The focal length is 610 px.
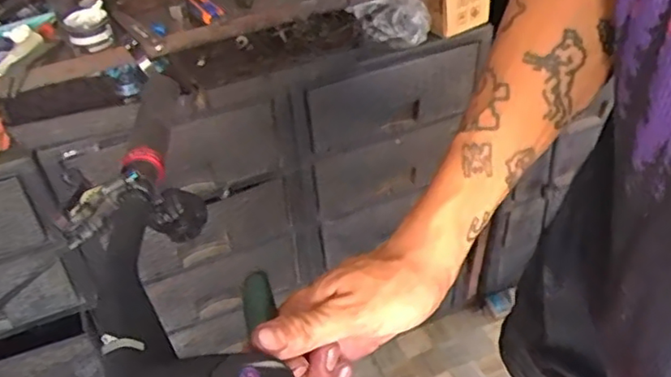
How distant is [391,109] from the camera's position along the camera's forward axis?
1051mm

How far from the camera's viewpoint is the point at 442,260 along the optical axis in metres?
0.378

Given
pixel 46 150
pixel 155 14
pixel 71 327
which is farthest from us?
pixel 71 327

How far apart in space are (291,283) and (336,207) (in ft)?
0.599

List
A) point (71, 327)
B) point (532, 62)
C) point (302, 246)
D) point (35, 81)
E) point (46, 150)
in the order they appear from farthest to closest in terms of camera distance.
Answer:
point (302, 246) > point (71, 327) > point (46, 150) > point (35, 81) > point (532, 62)

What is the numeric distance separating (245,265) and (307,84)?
36.6cm

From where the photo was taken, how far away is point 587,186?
0.492 m

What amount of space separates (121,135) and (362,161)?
0.432 m

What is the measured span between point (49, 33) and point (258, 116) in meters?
0.313

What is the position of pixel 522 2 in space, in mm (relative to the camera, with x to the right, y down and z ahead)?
(116, -115, 381)

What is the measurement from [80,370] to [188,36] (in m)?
0.596

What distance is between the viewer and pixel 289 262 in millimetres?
1171

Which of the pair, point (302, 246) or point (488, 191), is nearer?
point (488, 191)

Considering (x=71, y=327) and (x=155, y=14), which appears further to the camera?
(x=71, y=327)

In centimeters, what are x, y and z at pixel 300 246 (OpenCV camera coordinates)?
(-6.6, 11.0, 116.3)

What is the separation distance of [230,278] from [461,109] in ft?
1.705

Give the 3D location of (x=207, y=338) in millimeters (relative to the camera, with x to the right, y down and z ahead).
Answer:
(-249, 290, 1193)

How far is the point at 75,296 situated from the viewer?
3.227ft

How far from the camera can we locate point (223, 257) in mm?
1073

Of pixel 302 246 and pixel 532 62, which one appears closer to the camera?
pixel 532 62

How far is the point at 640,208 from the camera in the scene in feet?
1.066

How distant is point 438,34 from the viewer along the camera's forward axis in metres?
1.005

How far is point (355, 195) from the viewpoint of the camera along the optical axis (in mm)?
1143
